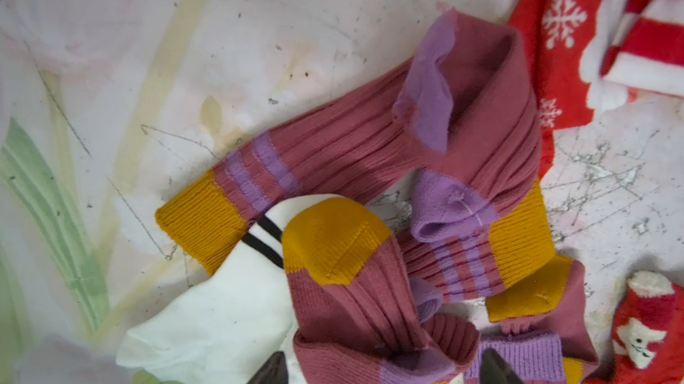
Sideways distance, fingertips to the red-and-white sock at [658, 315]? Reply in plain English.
The off-center distance of the red-and-white sock at [658, 315] from the gripper centerline is 0.206m to the right.
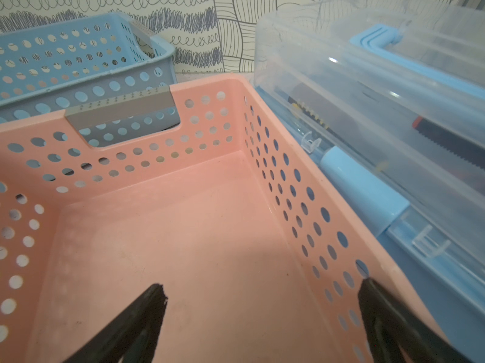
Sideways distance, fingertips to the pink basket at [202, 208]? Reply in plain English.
The off-center distance of the pink basket at [202, 208] from the gripper centerline is 0.056m to the left.
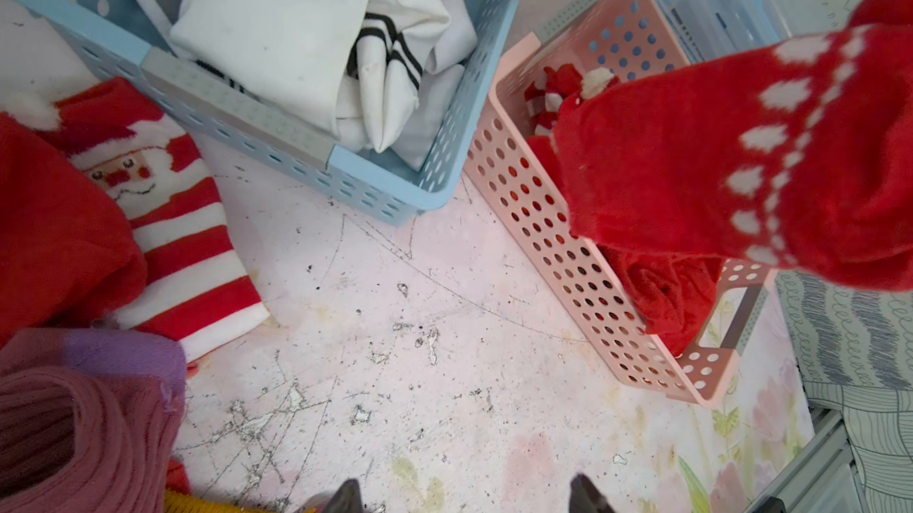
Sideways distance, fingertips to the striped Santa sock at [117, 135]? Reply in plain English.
The off-center distance of the striped Santa sock at [117, 135] from the gripper centerline is 0.197m to the left.
